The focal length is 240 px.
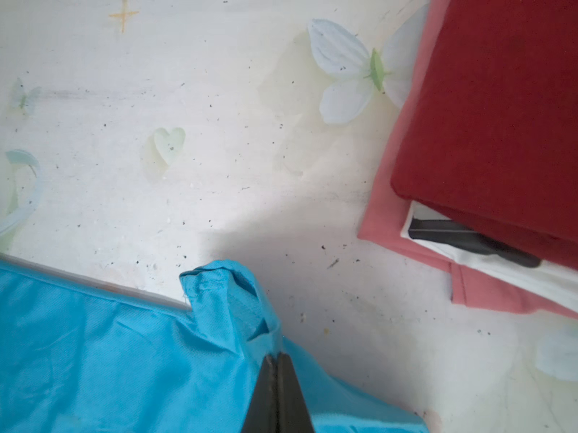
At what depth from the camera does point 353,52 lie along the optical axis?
202mm

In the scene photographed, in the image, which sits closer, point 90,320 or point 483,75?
point 483,75

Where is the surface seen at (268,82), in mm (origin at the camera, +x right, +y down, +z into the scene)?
(-18, -107, 213)

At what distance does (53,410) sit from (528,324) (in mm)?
426

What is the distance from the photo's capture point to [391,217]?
0.577 ft

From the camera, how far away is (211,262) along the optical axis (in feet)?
0.640

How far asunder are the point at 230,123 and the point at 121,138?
0.382ft

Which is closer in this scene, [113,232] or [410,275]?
[410,275]

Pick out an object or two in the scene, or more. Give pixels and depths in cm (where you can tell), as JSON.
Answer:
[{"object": "white folded shirt", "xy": [574, 296]}, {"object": "dark red folded square shirt", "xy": [518, 112], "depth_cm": 12.6}, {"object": "pinkish folded shirt", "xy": [383, 209], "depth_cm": 17.8}]

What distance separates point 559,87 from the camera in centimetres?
12.4

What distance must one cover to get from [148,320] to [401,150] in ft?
0.789

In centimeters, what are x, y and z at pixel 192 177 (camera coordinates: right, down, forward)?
(-8.9, -3.3, 22.0)

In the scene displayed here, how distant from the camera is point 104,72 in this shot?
24.4 cm

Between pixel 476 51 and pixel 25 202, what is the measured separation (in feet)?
1.344

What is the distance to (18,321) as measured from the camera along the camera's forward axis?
0.796ft

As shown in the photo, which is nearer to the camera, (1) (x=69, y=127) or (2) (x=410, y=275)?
(2) (x=410, y=275)

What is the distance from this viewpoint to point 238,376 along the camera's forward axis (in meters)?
0.196

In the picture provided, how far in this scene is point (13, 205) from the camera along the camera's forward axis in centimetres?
25.6
